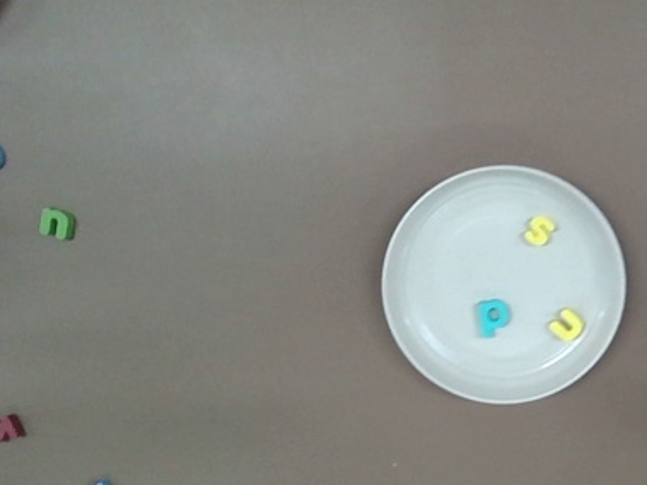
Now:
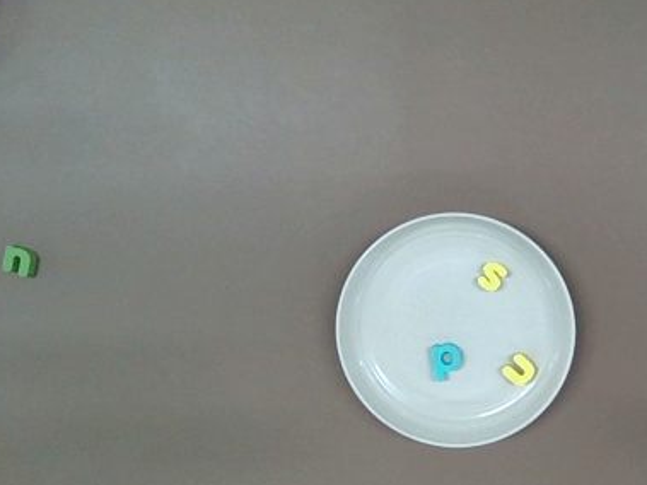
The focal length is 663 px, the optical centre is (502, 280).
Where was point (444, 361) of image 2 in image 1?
[491, 317]
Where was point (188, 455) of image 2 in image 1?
[233, 416]
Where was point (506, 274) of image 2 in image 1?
[553, 228]
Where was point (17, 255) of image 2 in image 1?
[55, 217]
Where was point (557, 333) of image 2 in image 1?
[605, 289]
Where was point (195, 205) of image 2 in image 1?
[234, 163]
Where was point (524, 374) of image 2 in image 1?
[572, 330]
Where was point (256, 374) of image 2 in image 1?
[300, 335]
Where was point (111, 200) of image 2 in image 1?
[148, 159]
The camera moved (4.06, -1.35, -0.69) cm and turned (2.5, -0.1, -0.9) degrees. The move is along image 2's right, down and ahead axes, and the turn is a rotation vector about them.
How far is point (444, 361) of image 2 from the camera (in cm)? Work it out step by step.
In image 1: (491, 317)
Lens distortion: small
With the camera's turn undone = (491, 317) rotated by (-2.5, 0.1, 0.9) degrees = (491, 346)
Shift in x = 491 - 444 = 47 px
Pixels from centre = 491 - 502 = -11 px
Depth = (focal length × move right - pixels from centre × move ahead) / shift = (663 × 4.06 - (-11) × (-0.69)) / 47 = (2691.78 - 7.59) / 47 = 2684.19 / 47 = 57.1 cm
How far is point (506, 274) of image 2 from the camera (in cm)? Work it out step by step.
In image 1: (553, 228)
Lens distortion: small
With the camera's turn undone = (553, 228) rotated by (-2.5, 0.1, 0.9) degrees = (555, 258)
Shift in x = 555 - 506 = 49 px
Pixels from centre = 555 - 502 = 53 px
Depth = (focal length × move right - pixels from centre × move ahead) / shift = (663 × 4.06 - 53 × (-0.69)) / 49 = (2691.78 - (-36.57)) / 49 = 2728.35 / 49 = 55.7 cm
